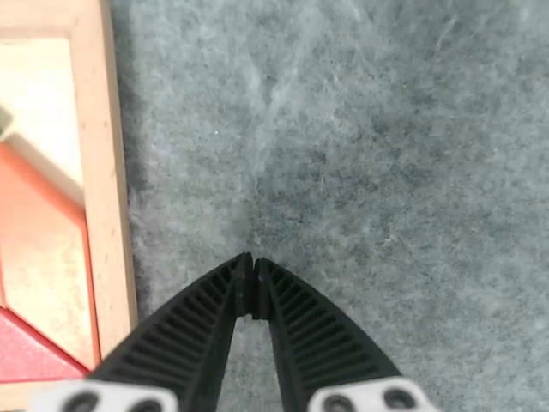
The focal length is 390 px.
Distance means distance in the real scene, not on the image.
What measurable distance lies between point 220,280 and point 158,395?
0.042 metres

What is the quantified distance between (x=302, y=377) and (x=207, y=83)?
0.284 feet

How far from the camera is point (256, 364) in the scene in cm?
13.3

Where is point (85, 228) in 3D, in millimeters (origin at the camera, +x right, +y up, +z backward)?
(-57, -8, -121)

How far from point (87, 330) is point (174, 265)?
3.4 centimetres

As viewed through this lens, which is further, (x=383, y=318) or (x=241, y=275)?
(x=383, y=318)

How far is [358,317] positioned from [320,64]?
0.277ft

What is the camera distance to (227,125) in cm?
12.2

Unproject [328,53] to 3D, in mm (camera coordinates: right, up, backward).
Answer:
(18, 46, -121)

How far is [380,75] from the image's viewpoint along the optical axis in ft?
0.404

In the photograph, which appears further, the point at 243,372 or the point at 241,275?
the point at 243,372

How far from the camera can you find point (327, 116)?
0.124 metres

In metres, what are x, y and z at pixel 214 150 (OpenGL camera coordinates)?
(-0.018, 0.016, -0.123)

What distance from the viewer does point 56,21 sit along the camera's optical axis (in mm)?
112

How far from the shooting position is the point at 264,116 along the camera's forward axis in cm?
12.2

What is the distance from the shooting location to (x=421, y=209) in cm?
13.1

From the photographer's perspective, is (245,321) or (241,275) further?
(245,321)

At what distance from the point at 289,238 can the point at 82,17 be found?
9.0 cm

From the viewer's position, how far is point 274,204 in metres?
0.126

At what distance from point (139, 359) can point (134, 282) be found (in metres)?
0.047

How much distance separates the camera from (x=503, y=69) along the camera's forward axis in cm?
12.6
